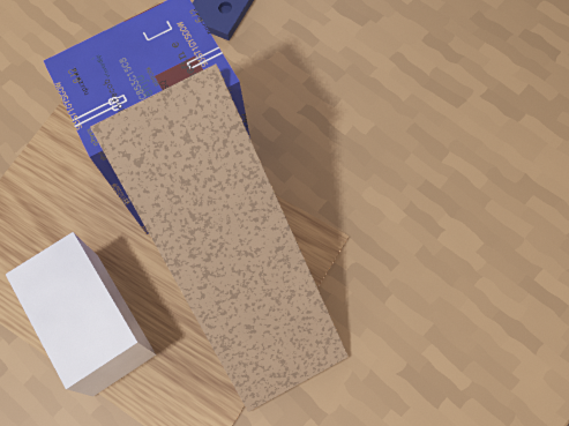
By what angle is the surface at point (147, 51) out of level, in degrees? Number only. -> 0
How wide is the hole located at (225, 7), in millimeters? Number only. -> 14
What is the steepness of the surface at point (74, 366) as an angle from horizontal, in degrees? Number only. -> 0
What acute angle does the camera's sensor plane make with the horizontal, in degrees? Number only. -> 20
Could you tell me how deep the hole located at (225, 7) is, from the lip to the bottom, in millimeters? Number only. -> 6
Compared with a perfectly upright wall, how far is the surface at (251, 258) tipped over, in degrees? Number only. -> 46
